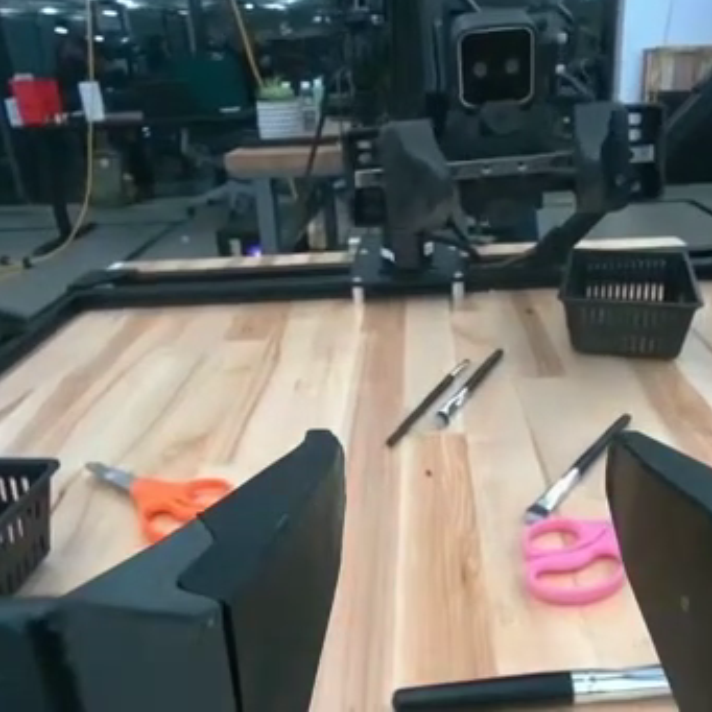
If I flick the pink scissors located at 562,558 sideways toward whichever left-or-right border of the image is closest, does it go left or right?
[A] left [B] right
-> B
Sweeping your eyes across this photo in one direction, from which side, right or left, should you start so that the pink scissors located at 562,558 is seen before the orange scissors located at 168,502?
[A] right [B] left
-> A
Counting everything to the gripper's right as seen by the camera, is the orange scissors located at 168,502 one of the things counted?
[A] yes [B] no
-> B
